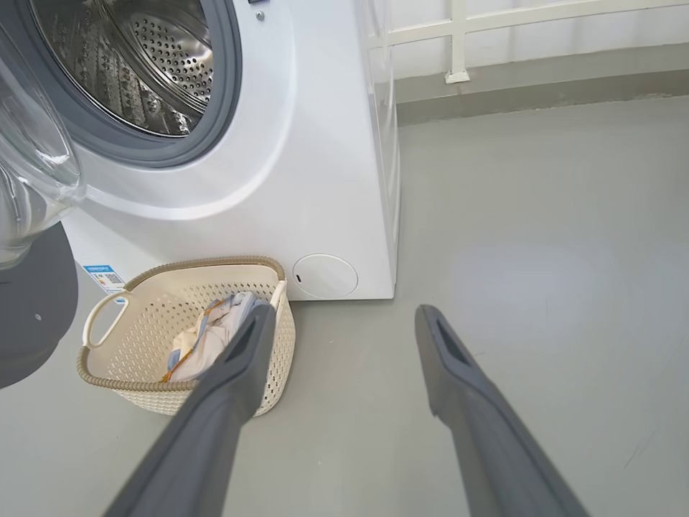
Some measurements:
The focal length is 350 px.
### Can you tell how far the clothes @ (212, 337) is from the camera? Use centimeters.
The clothes @ (212, 337) sits about 48.7 cm away.

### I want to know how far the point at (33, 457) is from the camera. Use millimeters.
About 509 mm from the camera.

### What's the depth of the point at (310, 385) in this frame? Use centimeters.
Around 50.8 cm.

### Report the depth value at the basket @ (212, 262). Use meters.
Approximately 0.556 m.

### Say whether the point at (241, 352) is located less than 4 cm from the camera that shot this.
Nope.

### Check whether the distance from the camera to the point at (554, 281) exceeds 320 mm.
Yep.

